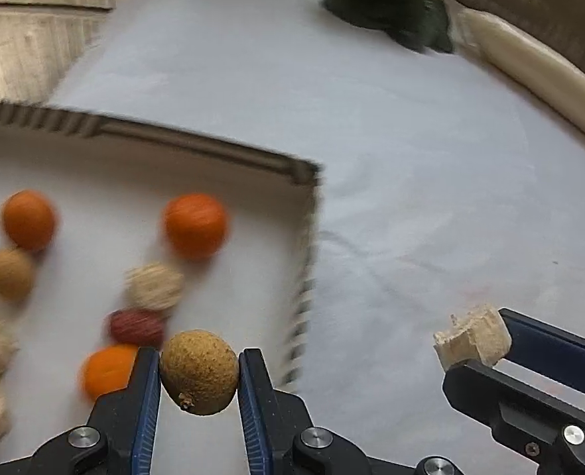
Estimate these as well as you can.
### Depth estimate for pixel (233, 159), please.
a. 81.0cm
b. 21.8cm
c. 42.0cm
b

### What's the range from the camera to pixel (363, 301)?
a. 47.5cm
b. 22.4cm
b

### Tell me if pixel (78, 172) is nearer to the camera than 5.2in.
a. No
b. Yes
a

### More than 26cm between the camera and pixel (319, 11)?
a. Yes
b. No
a

